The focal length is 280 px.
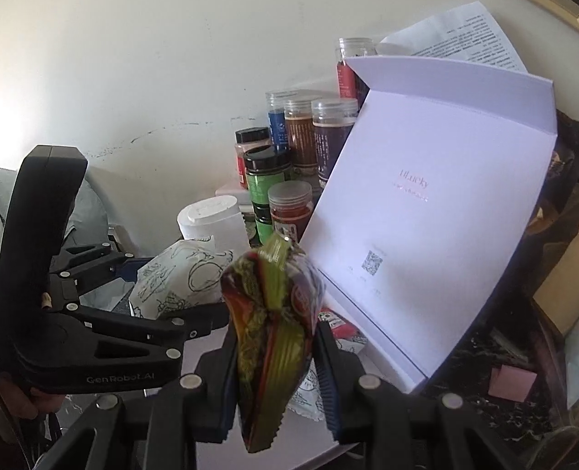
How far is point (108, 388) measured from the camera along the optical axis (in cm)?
8.8

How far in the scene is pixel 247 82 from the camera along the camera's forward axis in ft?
1.513

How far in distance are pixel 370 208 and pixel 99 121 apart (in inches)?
30.38

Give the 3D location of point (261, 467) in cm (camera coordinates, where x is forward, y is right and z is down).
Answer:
(18.7, -2.3, 20.7)

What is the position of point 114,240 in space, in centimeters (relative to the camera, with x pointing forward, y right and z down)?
(87.3, -63.1, 1.2)

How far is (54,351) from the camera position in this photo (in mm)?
78

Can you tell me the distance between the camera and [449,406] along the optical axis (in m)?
0.058

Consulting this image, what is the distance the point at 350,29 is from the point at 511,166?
0.339m

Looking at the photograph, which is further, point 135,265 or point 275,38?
point 275,38

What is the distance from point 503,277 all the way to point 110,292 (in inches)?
35.98

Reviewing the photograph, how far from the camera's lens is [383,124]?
27.9 cm

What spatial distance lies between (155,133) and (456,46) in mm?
635

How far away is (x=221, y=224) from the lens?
30.9cm

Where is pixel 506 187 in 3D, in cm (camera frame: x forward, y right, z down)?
(16.8, 16.8, -4.0)

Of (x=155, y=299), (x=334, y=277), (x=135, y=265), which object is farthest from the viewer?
(x=334, y=277)

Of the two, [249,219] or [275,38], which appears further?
[249,219]

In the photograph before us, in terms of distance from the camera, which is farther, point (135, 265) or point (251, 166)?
point (251, 166)

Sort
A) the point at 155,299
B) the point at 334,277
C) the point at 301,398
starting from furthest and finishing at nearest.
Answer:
the point at 334,277 → the point at 301,398 → the point at 155,299

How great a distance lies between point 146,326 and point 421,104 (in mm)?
298

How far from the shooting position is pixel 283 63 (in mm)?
422

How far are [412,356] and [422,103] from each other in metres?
0.241

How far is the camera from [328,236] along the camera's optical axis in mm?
320

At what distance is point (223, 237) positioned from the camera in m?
0.317
